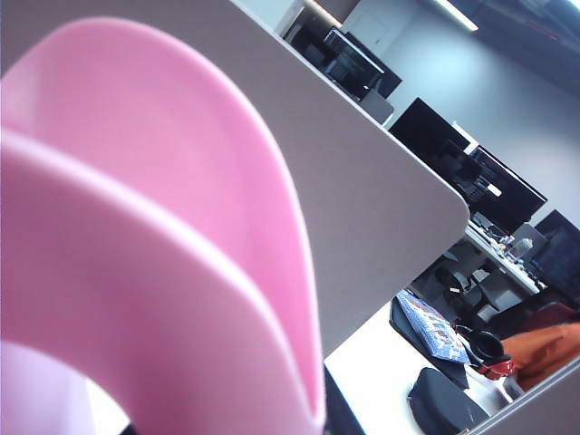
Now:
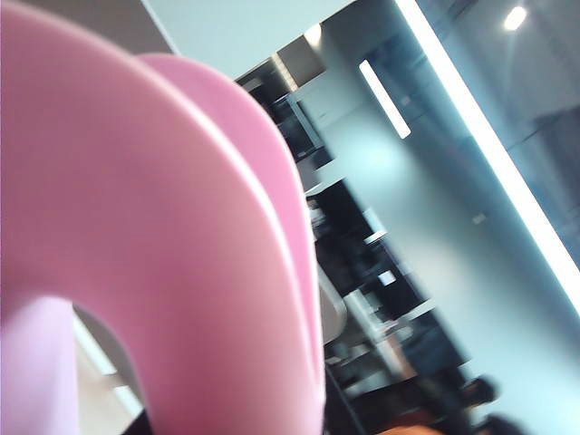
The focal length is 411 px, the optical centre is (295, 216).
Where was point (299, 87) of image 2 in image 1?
[343, 21]
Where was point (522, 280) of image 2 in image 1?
out of view
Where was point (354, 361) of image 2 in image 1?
[477, 286]
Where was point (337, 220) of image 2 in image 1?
[424, 143]
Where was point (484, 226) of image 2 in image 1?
out of view
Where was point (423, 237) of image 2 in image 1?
[525, 136]
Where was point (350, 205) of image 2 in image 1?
[436, 121]
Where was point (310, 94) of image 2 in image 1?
[358, 22]
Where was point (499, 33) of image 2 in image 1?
out of view
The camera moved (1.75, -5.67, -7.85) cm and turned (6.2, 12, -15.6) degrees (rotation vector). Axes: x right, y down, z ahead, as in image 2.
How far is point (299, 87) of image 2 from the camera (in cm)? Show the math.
Match in image 1: (343, 21)
Lens distortion: small
Without the rotation = (343, 21) rotated by (-6.2, -12, 15.6) degrees = (299, 82)
Disparity in y = 82 - 87 = -5 px, too small to triangulate
Depth ~ 615.8 cm
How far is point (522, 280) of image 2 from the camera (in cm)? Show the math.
Match in image 1: out of view, so can't triangulate
Depth ~ 448.3 cm
